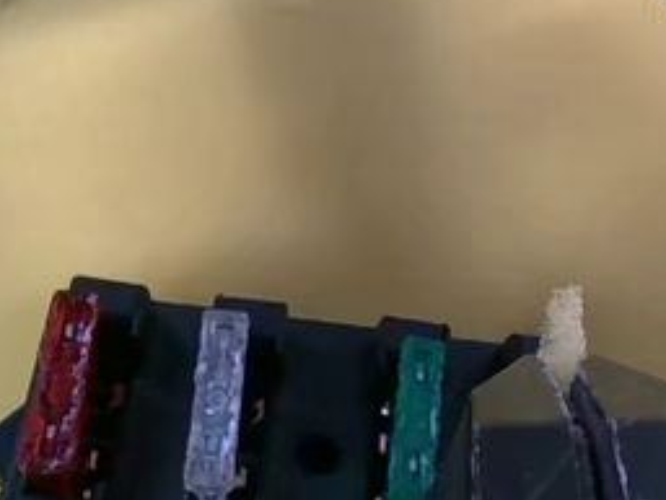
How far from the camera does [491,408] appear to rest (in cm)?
8.0

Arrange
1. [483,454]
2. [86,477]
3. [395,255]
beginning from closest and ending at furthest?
1. [483,454]
2. [86,477]
3. [395,255]

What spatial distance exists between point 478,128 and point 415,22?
0.025 metres

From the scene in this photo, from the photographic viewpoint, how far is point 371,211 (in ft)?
0.507

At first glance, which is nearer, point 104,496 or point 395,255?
point 104,496

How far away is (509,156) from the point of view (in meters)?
0.155

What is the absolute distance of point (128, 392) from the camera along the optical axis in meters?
0.115

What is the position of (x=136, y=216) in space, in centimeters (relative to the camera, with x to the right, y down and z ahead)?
(-3.0, -0.5, 16.1)

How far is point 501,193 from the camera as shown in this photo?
0.152 metres

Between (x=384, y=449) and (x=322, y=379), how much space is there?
0.012 metres

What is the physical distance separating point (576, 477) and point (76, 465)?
0.183 ft

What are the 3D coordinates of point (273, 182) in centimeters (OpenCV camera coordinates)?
(-0.9, -1.0, 16.1)

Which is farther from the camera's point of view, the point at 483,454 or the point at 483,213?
the point at 483,213

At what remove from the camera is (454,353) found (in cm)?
11.8

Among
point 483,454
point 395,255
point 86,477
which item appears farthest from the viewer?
point 395,255

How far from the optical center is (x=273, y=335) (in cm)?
11.6

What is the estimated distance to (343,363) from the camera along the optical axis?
11.6cm

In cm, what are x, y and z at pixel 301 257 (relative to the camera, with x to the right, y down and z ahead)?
(-0.4, 0.1, 15.2)

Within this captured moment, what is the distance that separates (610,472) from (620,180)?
0.085m

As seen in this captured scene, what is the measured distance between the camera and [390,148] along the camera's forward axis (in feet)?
0.527

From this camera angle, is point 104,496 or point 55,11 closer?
point 104,496

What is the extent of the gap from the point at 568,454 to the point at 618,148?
90mm
